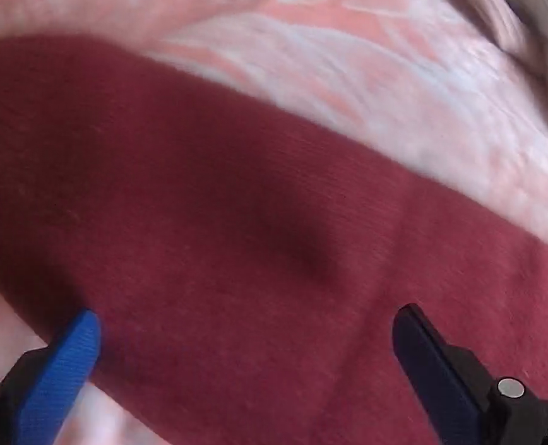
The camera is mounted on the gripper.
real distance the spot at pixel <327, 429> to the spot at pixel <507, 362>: 87 millimetres.
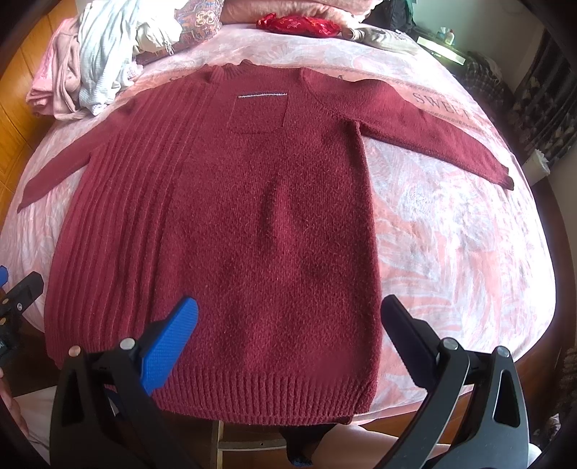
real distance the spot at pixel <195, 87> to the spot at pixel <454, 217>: 515 millimetres.
